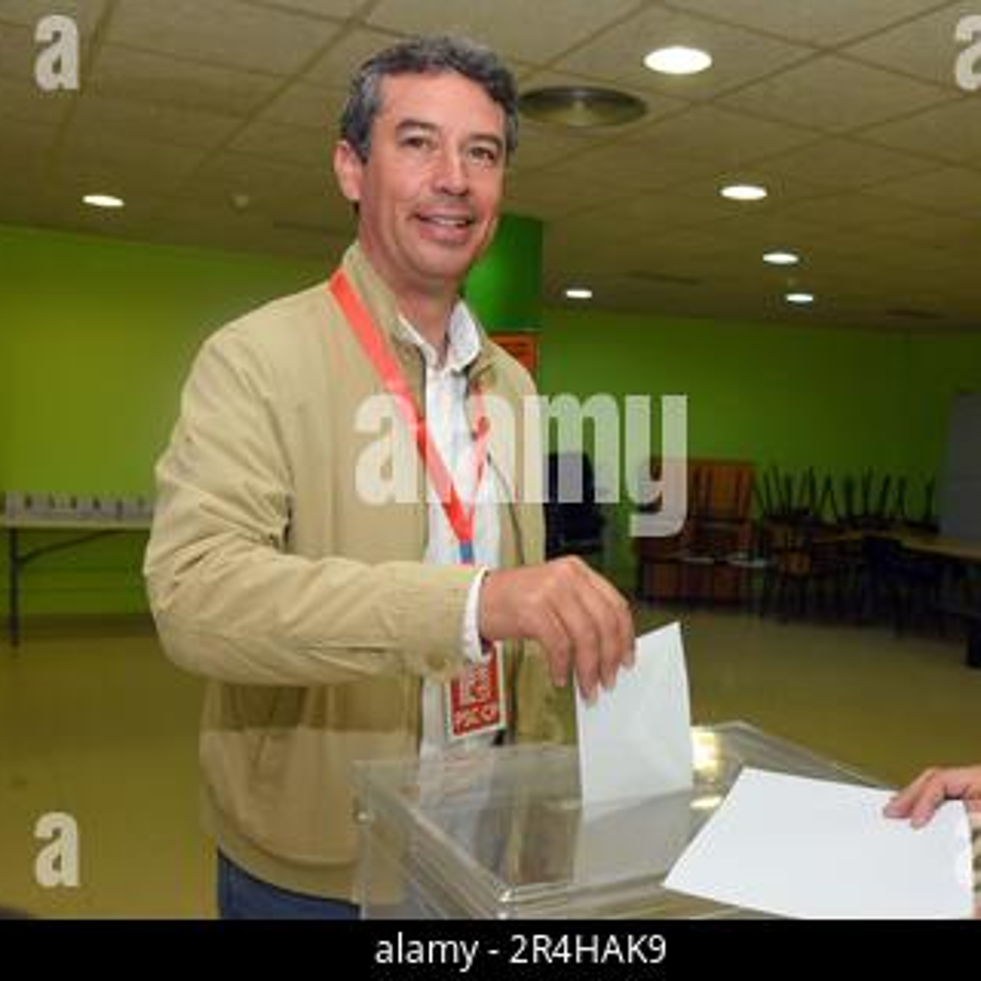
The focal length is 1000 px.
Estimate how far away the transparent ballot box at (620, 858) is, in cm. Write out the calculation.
Endpoints: (367, 779), (876, 779)
Actual size ≈ 37.1 cm
Apparent size = 876 - 367 = 509 px
Depth = focal length · actual size / apparent size = 1000 · 37.1 / 509 = 72.9 cm
